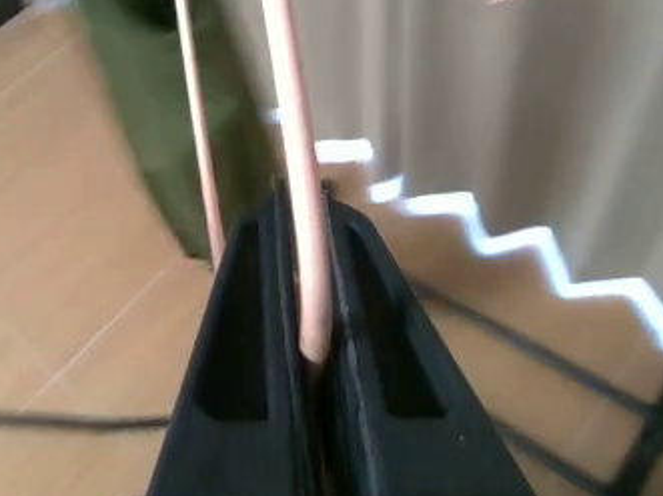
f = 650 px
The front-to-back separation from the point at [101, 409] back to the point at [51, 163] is 30.7 centimeters.
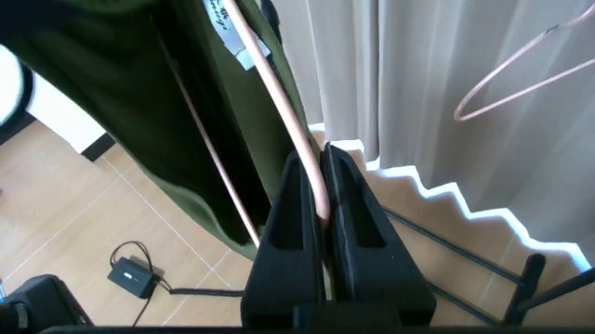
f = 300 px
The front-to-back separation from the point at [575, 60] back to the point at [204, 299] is 56.6 centimeters.
